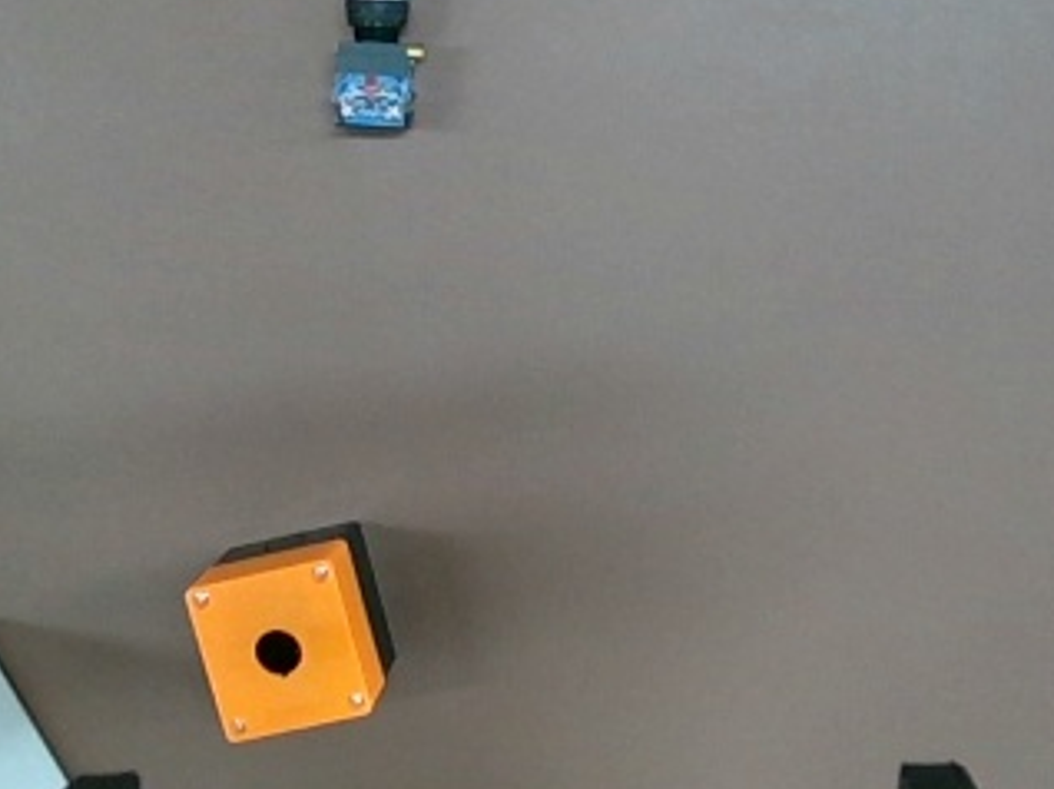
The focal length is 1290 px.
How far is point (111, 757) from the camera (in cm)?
67.1
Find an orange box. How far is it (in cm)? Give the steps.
Pixel: (286, 614)
Endpoints: (269, 543), (314, 723)
Apparent span = sqrt((314 - 269)^2 + (723 - 543)^2) = 186 px
True span: about 8.8 cm
Depth = focal length * true span / apparent span = 1290 * 8.8 / 186 = 61.0 cm
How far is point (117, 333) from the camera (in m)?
0.64
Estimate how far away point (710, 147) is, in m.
0.62
